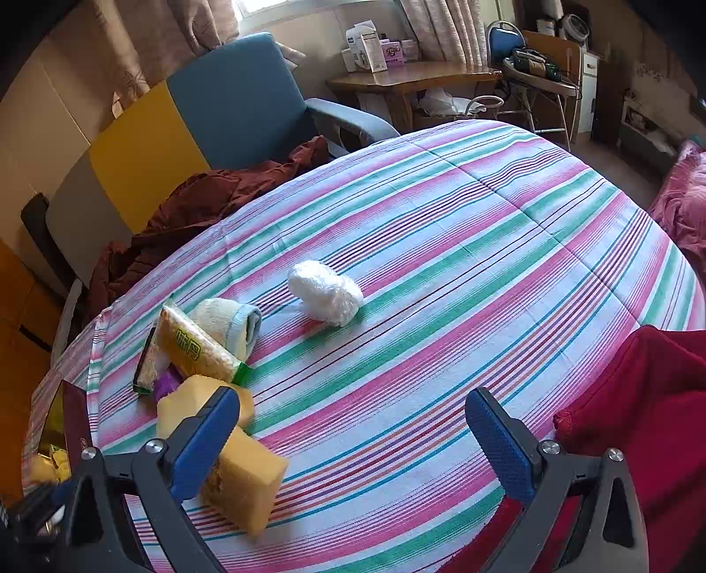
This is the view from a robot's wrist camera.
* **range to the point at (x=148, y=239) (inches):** 17.3
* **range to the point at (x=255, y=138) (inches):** 28.2
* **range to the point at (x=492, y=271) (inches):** 8.8
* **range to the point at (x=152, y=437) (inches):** 8.4
